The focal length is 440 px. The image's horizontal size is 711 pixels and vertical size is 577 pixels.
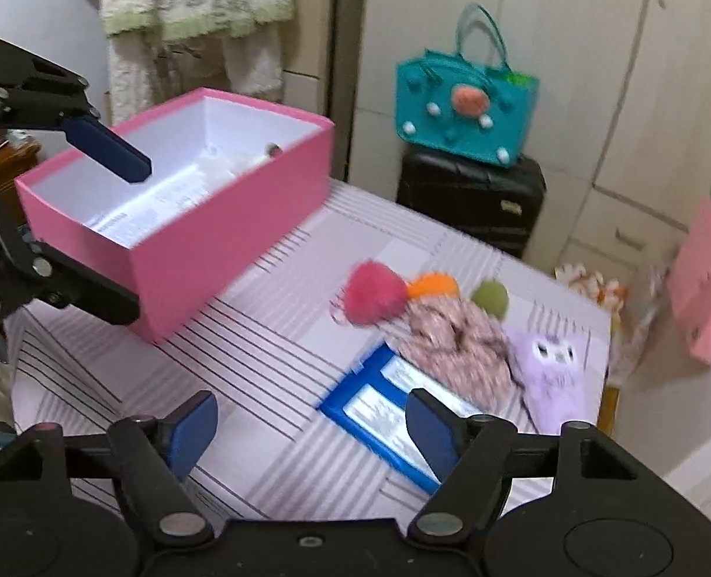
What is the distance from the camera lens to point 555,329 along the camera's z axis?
41.1 cm

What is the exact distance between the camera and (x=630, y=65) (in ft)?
2.560

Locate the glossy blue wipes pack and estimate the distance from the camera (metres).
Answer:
(374, 410), 0.307 metres

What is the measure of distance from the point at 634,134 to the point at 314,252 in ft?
3.047

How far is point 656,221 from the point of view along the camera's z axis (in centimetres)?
97.7

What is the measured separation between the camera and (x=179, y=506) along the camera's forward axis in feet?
0.203

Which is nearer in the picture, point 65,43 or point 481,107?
point 481,107

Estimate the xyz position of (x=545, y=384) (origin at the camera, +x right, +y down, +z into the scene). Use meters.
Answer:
(0.155, 0.076, 0.323)

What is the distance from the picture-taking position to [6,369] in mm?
700

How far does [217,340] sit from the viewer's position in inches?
13.78

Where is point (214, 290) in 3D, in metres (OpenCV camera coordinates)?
(-0.126, 0.002, 0.379)

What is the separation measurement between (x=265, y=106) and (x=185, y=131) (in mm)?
116

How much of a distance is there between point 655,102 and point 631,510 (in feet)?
3.694

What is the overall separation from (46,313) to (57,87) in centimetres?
26.7

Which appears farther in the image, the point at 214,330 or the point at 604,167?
the point at 604,167

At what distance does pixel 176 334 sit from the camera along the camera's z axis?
0.349 meters

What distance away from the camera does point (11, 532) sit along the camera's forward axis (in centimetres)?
4.3
